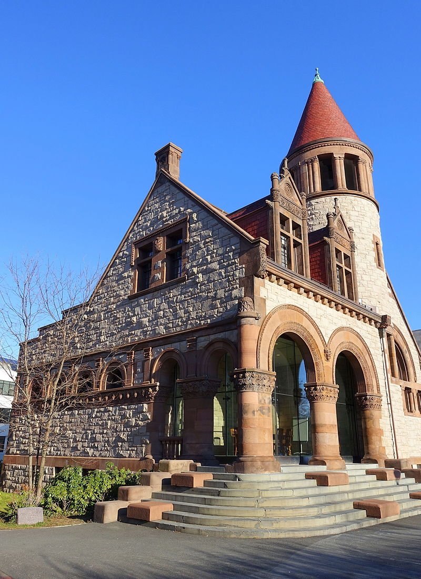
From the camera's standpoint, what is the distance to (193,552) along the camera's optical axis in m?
7.83

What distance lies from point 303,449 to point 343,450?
200 centimetres

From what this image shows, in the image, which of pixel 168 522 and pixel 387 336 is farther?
pixel 387 336

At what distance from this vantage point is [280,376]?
19.4 m

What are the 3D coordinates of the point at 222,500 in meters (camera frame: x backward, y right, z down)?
(-10.67, 0.28, 4.76)

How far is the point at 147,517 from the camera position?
10586 millimetres

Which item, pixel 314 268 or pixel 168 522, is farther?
pixel 314 268

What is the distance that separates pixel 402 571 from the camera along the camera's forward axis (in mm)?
6566

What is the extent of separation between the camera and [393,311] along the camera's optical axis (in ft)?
81.1

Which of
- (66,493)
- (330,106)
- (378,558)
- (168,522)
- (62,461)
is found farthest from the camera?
(330,106)

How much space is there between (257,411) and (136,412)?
18.9 feet

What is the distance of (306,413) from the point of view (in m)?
18.8

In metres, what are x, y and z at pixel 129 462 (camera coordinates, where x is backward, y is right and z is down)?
(-16.19, -2.78, 5.91)

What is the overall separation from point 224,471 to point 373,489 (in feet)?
14.6

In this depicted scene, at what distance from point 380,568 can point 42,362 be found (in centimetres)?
1384

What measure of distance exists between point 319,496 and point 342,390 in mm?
9094

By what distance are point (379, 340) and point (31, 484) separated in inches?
586

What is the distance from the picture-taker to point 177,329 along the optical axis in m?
16.4

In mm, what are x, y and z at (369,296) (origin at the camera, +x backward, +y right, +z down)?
(-22734, 7625, 329)

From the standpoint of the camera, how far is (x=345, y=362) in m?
20.5

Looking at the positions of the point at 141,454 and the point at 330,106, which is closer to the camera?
the point at 141,454

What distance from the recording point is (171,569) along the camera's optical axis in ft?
22.0

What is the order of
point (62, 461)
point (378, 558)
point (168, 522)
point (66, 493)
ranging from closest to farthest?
point (378, 558) → point (168, 522) → point (66, 493) → point (62, 461)
